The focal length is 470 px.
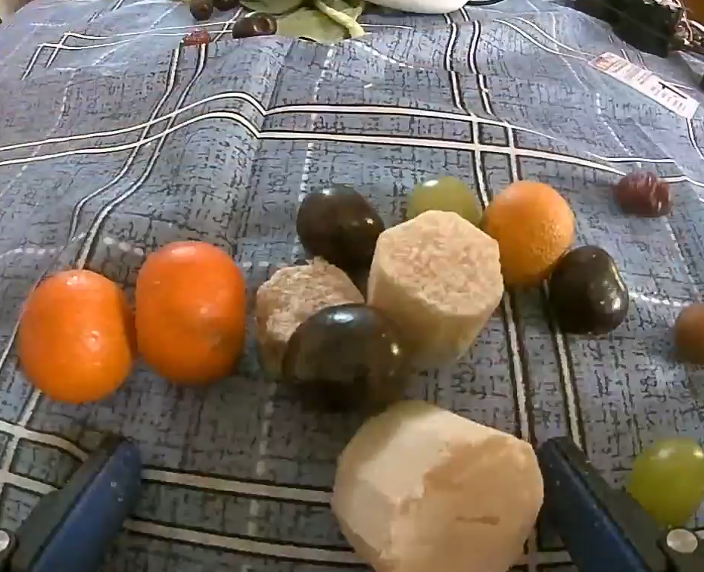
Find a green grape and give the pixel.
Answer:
(666, 480)

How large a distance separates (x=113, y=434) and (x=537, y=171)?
0.182 meters

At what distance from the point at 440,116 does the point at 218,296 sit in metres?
0.143

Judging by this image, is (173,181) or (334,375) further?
(173,181)

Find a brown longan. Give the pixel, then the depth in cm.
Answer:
(702, 333), 11.9 cm

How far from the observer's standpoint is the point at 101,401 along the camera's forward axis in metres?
0.113

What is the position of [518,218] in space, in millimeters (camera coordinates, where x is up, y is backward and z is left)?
(20, -129, -48)

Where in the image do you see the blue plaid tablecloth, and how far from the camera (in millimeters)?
[160, 120], 191 millimeters

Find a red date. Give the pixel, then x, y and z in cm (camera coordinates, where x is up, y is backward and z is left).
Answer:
(642, 194), at (3.8, -15.7, -11.6)

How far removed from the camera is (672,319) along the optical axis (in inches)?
5.39

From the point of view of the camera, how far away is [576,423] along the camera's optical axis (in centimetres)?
11.5

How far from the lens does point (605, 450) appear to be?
11.0cm

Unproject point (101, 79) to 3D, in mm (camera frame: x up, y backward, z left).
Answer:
(122, -224, 144)

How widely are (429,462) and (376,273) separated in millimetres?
48

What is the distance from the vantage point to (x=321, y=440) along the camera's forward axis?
0.113 metres

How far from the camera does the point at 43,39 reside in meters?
0.297

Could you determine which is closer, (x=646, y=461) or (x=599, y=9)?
(x=646, y=461)

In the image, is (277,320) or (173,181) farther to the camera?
(173,181)

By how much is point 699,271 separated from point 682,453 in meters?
0.101

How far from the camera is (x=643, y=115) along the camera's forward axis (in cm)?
22.9

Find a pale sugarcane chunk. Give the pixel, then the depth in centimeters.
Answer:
(437, 521), 7.2 centimeters

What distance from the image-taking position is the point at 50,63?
26.0 centimetres
